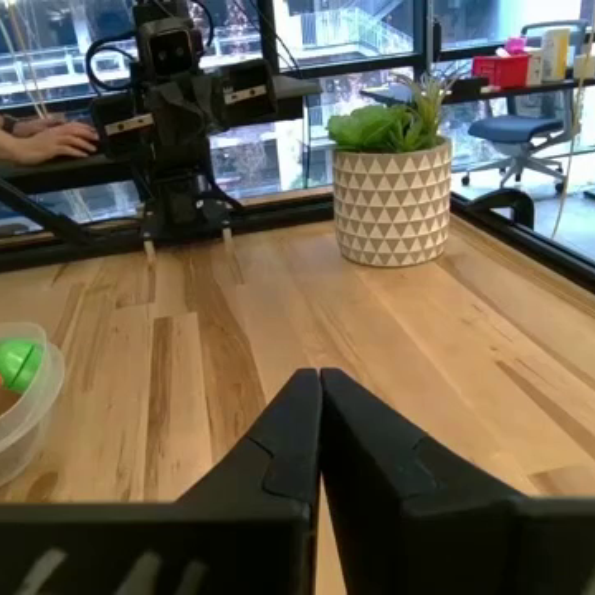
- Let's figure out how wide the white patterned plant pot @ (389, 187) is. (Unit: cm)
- 12.5 centimetres
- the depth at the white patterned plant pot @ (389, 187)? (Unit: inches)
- 22.2 inches
